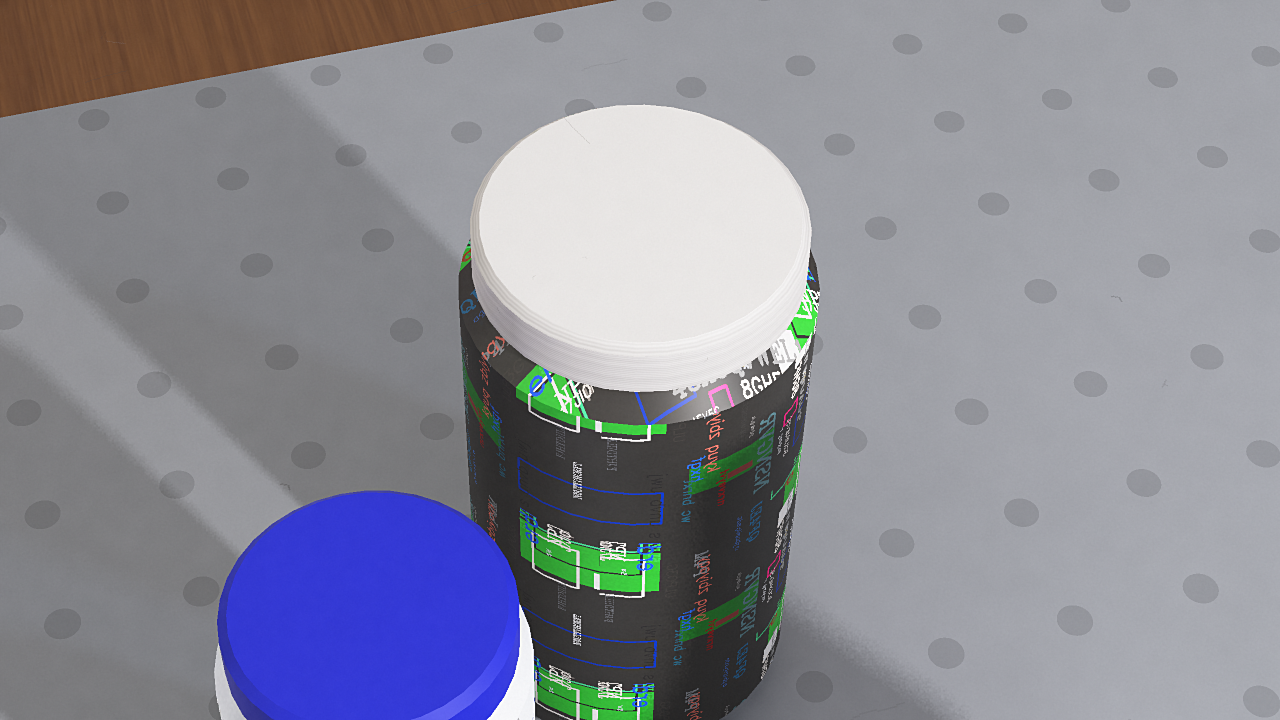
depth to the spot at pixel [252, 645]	47.1 cm
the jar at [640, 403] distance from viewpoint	49.1 cm
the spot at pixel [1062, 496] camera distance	64.6 cm
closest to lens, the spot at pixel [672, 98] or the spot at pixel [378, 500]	the spot at pixel [378, 500]
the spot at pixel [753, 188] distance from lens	50.7 cm
